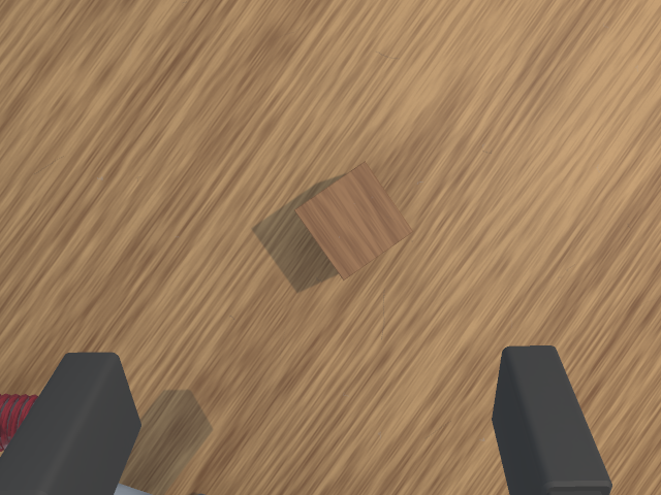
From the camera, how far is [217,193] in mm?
236

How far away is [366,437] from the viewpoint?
24.1cm

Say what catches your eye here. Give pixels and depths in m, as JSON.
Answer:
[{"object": "cube", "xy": [353, 221], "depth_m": 0.207}]

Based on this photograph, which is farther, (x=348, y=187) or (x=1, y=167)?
(x=1, y=167)

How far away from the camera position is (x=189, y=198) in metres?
0.236

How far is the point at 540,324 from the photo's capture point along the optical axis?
0.791 ft

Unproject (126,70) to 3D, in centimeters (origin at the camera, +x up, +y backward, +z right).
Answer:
(7.0, -23.3, -8.0)

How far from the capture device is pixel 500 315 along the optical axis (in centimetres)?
24.1

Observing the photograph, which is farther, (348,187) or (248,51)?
(248,51)

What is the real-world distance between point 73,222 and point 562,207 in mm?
200

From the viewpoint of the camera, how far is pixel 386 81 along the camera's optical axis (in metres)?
0.236

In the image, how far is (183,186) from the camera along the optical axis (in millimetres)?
236

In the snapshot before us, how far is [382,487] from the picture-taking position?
0.796 feet

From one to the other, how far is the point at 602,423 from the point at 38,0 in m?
0.289

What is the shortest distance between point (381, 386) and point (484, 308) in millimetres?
55

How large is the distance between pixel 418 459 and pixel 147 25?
0.687ft

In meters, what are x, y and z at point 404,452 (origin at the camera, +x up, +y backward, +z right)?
(-0.087, -0.242, 0.031)
